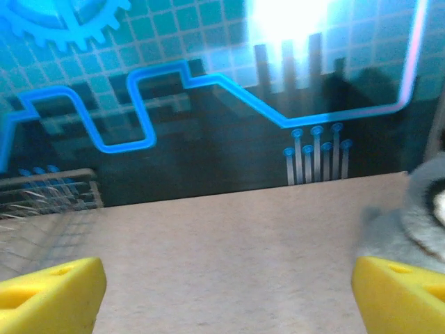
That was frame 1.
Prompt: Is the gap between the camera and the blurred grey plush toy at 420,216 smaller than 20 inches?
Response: Yes.

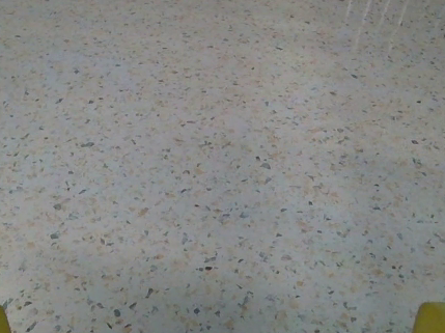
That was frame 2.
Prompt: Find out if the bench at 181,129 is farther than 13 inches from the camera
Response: No.

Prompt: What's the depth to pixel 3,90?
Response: About 10.2 inches.

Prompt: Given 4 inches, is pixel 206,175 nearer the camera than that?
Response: No.

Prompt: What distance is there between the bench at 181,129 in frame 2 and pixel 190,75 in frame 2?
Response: About 2.1 inches.

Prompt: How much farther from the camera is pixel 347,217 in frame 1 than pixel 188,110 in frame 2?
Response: 9.3 inches.

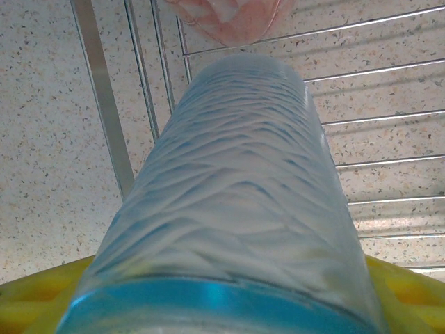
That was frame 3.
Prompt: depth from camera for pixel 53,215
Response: About 10.5 inches.

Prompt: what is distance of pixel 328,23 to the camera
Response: About 7.4 inches.

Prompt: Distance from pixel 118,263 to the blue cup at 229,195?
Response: About 1.1 inches.

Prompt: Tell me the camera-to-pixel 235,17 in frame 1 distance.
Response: About 16.3 inches.

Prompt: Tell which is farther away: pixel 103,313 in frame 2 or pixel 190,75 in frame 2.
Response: Pixel 190,75 in frame 2.

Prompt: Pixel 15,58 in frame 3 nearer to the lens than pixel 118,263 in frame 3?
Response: No.

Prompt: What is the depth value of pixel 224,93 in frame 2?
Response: About 10.4 inches.

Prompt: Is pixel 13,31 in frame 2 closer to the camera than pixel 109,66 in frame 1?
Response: Yes.

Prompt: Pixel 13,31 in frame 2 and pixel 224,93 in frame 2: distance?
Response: About 7.0 inches.

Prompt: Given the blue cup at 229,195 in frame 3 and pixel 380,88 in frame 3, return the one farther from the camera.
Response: Pixel 380,88 in frame 3.

